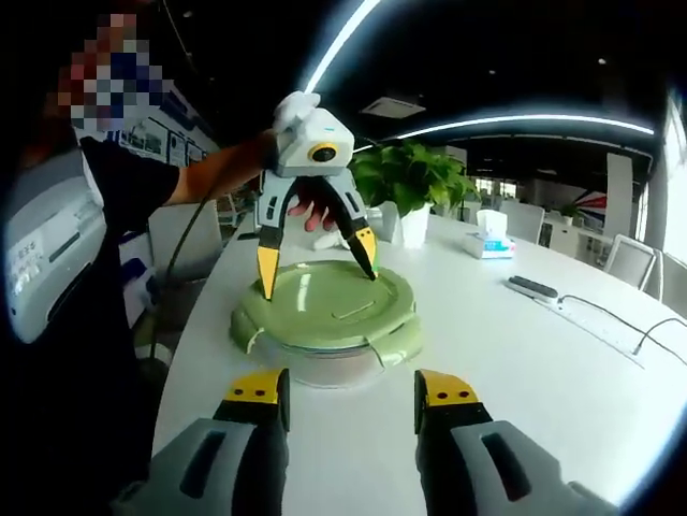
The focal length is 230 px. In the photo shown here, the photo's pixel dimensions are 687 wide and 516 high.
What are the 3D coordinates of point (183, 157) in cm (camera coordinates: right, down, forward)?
(-262.4, -164.2, 242.7)

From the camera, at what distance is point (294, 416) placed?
0.510ft

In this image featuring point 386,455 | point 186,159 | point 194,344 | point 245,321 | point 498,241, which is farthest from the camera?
point 186,159

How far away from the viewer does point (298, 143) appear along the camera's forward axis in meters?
0.176

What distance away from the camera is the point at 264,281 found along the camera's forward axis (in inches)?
7.84

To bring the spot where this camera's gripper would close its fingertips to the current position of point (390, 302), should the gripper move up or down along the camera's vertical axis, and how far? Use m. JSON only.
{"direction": "up", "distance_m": 0.021}

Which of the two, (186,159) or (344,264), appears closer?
(344,264)

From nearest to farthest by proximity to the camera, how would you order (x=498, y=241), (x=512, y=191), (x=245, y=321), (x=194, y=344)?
(x=245, y=321) → (x=194, y=344) → (x=498, y=241) → (x=512, y=191)

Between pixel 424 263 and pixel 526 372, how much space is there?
36.5 centimetres

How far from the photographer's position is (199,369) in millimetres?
187

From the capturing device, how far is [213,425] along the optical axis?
0.161 ft

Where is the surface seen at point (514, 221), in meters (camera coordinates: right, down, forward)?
(1.406, -0.381, 1.619)

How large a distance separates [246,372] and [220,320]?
0.121 m

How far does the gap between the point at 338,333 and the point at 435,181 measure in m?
0.495

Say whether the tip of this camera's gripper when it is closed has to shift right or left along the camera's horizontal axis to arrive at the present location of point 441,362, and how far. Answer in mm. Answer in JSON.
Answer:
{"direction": "right", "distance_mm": 83}

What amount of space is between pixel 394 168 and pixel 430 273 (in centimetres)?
27.7

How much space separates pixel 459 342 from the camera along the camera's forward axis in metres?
0.249

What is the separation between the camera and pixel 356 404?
0.565 ft

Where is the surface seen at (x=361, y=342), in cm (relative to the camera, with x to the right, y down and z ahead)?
(0.4, 5.4, 15.3)

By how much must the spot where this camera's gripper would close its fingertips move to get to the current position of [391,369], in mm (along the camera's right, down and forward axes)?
(26, 52, 87)

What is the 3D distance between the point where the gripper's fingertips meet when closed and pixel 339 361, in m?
0.043

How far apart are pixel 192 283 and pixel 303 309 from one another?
4.749ft

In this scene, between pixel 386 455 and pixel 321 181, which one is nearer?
pixel 386 455

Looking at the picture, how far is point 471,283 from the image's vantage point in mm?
416

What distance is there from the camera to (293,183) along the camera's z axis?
226 mm

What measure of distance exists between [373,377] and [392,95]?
422.6 cm

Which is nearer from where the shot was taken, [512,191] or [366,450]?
[366,450]
